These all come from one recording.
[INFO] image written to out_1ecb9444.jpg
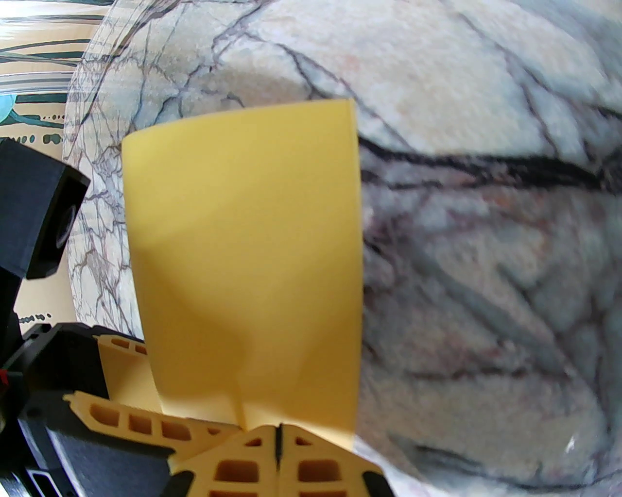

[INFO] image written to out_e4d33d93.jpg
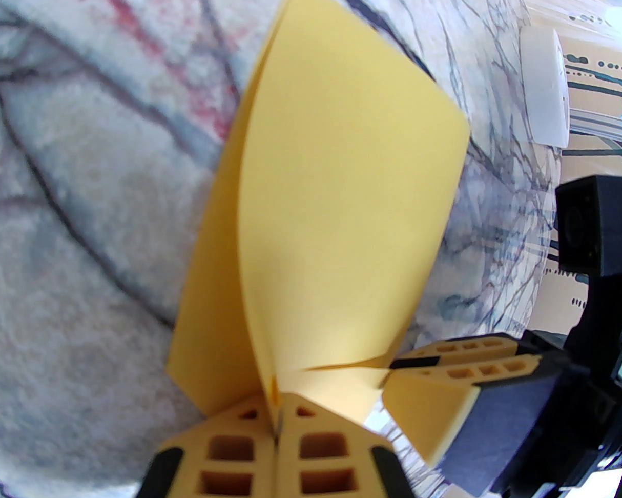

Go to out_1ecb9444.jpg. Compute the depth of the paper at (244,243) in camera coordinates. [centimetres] Approximately 9.0 cm.
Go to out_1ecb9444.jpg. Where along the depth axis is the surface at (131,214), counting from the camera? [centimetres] Approximately 10.7 cm.
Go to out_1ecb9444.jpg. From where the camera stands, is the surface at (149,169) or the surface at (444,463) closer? The surface at (444,463).
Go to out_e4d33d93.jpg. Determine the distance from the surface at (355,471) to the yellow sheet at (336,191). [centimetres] Approximately 6.7 cm.
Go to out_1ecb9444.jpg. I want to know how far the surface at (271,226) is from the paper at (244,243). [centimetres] Approximately 1.0 cm.
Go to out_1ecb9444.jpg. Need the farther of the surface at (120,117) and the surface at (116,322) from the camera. The surface at (116,322).
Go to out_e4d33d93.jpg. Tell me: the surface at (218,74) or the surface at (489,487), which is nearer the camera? The surface at (218,74).
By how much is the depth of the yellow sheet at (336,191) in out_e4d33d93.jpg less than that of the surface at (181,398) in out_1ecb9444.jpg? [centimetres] 2.5 cm.
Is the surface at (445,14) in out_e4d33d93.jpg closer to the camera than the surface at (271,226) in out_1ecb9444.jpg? No.
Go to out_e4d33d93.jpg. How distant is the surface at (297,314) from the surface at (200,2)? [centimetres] Approximately 7.9 cm.
